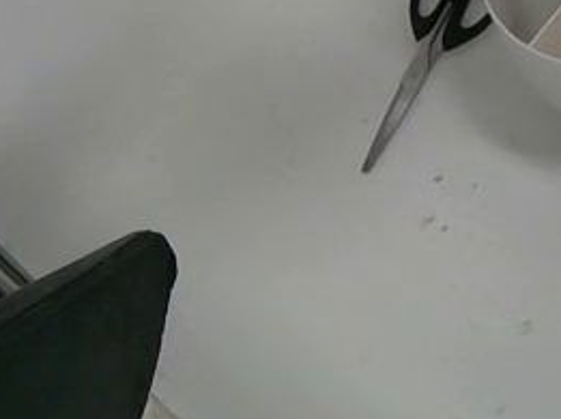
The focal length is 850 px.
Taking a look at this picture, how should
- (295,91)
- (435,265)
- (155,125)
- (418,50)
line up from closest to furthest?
(435,265) → (418,50) → (295,91) → (155,125)

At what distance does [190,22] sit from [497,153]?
281 mm

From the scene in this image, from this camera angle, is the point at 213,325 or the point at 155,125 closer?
the point at 213,325

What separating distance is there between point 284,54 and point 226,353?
210 millimetres

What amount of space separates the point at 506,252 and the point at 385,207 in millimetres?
84

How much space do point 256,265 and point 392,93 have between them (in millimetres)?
140

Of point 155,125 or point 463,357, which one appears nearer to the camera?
point 463,357

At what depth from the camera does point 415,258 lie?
50.0cm

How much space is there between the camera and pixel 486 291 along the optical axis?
0.47 metres

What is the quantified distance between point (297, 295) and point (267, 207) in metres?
0.07

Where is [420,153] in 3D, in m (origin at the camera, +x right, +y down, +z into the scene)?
(0.087, -0.035, 0.524)

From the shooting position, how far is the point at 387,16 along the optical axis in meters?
0.58

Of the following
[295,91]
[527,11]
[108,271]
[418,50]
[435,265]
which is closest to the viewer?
[108,271]

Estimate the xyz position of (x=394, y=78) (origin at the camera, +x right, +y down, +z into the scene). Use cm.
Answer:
(7.5, -8.7, 55.5)

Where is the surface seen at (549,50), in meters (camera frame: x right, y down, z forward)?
(0.136, -0.081, 0.412)

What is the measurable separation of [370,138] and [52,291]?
44.0cm

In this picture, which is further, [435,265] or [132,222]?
[132,222]

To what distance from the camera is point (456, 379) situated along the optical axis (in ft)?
1.52

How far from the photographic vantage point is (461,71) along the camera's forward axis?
1.741ft

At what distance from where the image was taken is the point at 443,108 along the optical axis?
1.731 feet

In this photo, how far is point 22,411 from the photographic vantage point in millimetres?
107

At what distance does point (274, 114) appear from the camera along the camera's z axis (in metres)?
0.59

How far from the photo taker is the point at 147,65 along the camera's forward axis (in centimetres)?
66.8
